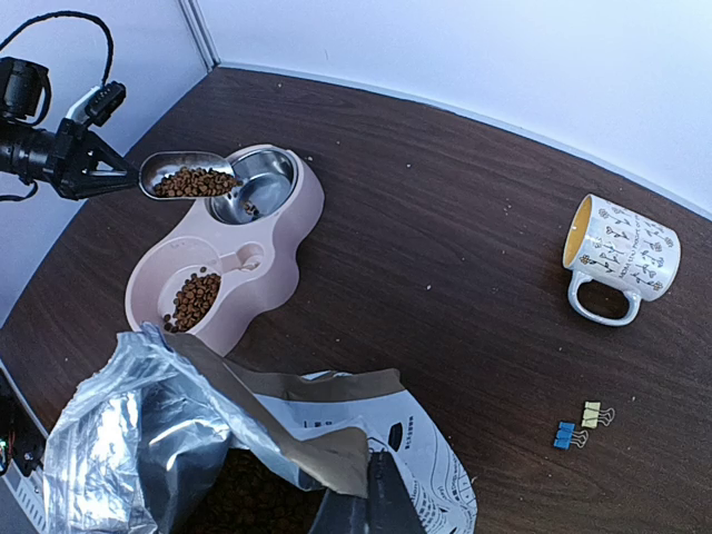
The z-distance from the camera to the patterned mug @ 615,256 is thirty-two centimetres.
The segment joining the patterned mug @ 615,256 and the spot at pixel 257,37 has a length of sixty-nine centimetres.
Looking through the camera, the spot at pixel 384,316 is about thirty-nine centimetres away.
